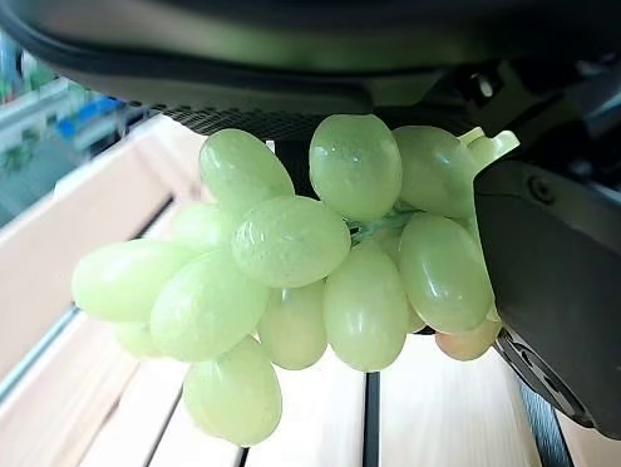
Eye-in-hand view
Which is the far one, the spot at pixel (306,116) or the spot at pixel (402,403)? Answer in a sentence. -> The farther one is the spot at pixel (402,403).
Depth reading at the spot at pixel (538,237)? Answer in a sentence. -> The camera is 6.6 cm from the spot at pixel (538,237).
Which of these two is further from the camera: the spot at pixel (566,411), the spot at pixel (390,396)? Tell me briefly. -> Probably the spot at pixel (390,396).
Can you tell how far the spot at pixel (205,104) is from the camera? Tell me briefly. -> 6.9 cm from the camera.
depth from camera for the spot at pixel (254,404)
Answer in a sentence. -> The camera is 8.8 cm from the spot at pixel (254,404).
